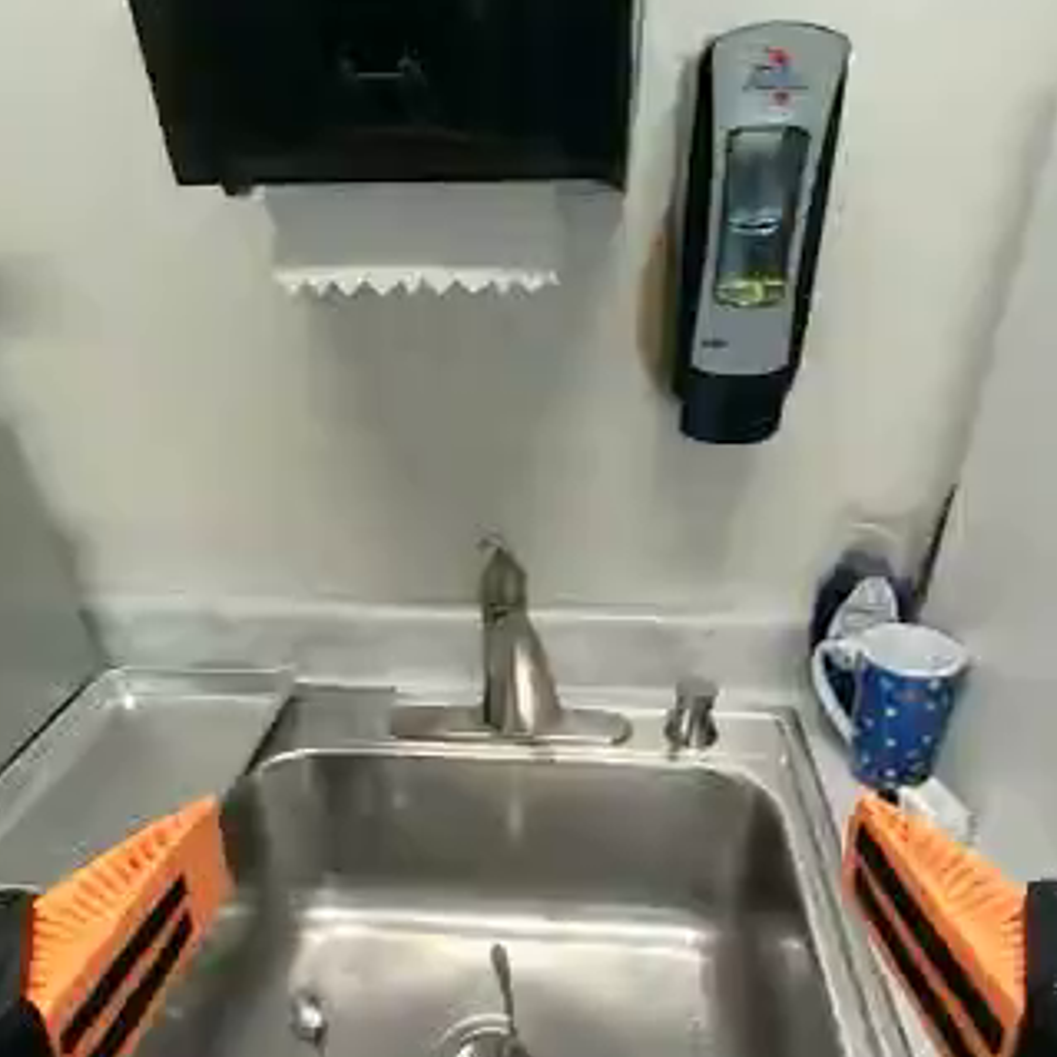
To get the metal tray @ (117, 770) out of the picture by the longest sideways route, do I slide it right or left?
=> Right
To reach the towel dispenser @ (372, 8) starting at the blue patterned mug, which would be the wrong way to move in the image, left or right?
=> Right
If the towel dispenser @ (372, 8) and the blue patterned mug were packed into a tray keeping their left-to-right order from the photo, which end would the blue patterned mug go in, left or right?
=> Right
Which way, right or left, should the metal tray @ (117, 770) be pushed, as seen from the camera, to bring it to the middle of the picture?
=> Right
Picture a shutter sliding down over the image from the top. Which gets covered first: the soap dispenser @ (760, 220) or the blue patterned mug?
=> The soap dispenser
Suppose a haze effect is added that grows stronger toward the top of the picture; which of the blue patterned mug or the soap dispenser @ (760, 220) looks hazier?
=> The soap dispenser
